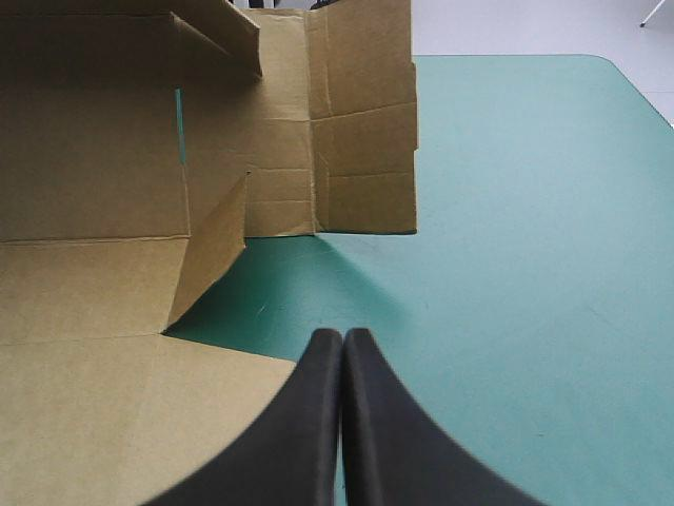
### At what distance from the camera does point 542,134 appear? A rough figure will do.
0.53 m.

### In this picture, how far from the camera is point 551,290? A rough figure will do.
0.37 m.

### Depth estimate for point 58,458, please. A rough figure will do.
0.26 m.

### Please tell me whether point 108,121 or point 635,118 is farther from the camera.
Point 635,118.

### Point 463,424 is less than 0.6 m from camera, true? (yes/no)
Yes.

### Now find how far point 551,290 is from point 108,121. A rough figure will do.
0.34 m.

